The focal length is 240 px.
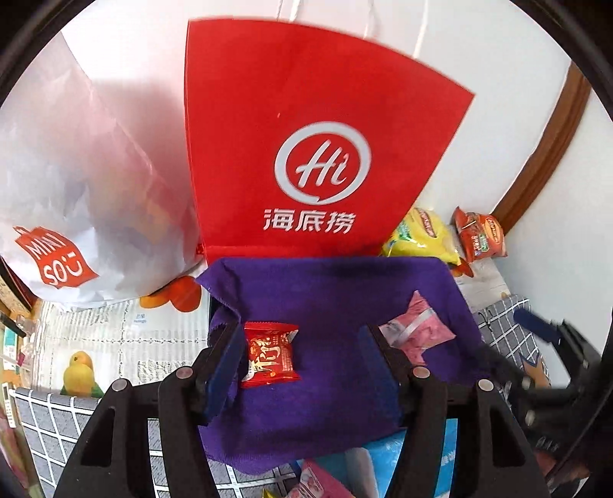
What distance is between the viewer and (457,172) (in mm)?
351

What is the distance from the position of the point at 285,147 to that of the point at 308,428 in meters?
0.247

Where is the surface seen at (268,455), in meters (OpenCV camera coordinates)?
(-0.026, 0.150, 0.141)

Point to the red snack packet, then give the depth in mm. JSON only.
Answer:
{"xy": [270, 358], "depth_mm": 206}

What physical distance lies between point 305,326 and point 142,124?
29.7cm

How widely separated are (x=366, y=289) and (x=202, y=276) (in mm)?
203

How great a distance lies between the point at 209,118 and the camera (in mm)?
132

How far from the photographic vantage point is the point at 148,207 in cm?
18.1

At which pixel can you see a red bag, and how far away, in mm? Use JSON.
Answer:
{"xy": [307, 153], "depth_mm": 175}

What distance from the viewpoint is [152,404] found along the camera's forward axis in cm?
5.9

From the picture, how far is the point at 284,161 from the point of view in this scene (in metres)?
0.178

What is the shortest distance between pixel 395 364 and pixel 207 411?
0.070m

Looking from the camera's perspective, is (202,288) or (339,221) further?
(202,288)

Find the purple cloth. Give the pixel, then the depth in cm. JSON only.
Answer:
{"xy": [337, 291], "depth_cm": 29.2}

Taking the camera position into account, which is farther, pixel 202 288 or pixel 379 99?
pixel 202 288

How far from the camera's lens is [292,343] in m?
0.241

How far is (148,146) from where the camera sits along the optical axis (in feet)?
0.656

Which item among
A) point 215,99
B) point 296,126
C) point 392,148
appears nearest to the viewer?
point 215,99

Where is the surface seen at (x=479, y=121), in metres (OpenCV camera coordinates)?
(0.303, -0.247, 0.256)

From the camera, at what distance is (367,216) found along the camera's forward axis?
243 millimetres

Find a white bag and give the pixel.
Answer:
[88,184]
